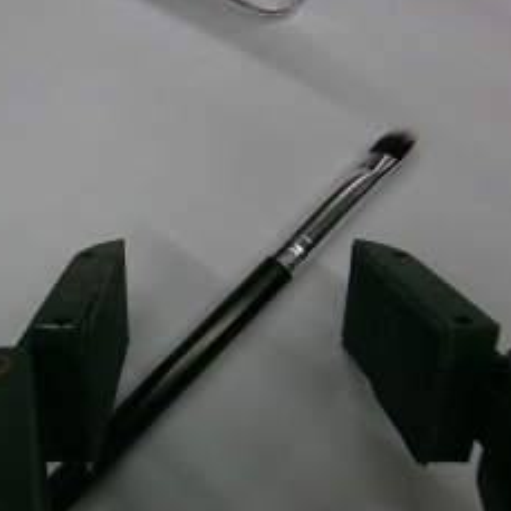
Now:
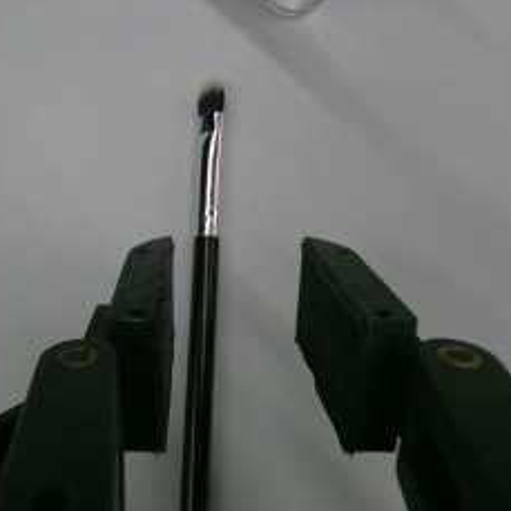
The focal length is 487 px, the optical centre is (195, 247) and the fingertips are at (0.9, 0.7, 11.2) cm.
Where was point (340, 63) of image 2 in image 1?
[342, 57]
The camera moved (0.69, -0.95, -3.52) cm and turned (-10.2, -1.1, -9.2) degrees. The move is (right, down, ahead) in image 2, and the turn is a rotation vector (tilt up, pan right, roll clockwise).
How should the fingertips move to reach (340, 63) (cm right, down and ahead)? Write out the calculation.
In image 1: (342, 57)
Lens distortion: small
Corrected for the turn = (342, 57) rotated by (10.2, 1.1, 9.2) degrees = (404, -22)
Shift in y = -22 - 63 = -85 px
Pixels from centre = -22 - 247 = -269 px
Depth = (focal length * move down - pixels from centre * move ahead) / shift = (487 * (-0.95) - (-269) * (-3.52)) / (-85) = (-462.65 - 946.88) / (-85) = -1409.53 / (-85) = 16.6 cm
Right of the camera = (x - centre x) * depth / focal length = (340 - 195) * 16.6 / 487 = 4.9 cm
Down from the camera = (y - centre y) * depth / focal length = (63 - 247) * 16.6 / 487 = -6.3 cm
Offset = (right, down, depth) - fingertips = (4.9, -6.3, 16.6) - (0.9, 0.7, 11.2) = (4.0, -7.0, 5.4) cm
Would closing now pinch that exact spot? no
